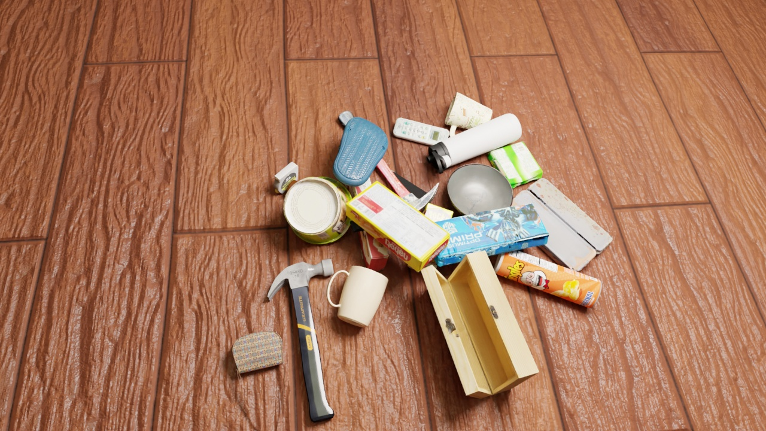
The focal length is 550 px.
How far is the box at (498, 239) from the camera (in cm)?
113.7
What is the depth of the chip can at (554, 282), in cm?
115.4
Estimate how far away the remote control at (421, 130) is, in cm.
134.0
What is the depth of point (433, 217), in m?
1.17
